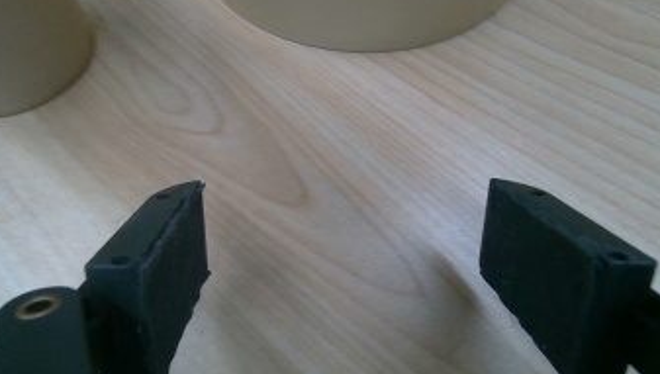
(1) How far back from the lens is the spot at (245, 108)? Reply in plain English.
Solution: Maybe 5.3 inches.
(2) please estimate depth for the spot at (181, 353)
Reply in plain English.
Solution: That's 4.0 inches.
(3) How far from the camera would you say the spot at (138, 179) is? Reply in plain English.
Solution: Around 4.8 inches.
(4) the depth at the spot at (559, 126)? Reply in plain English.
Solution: It's roughly 5.4 inches from the lens.
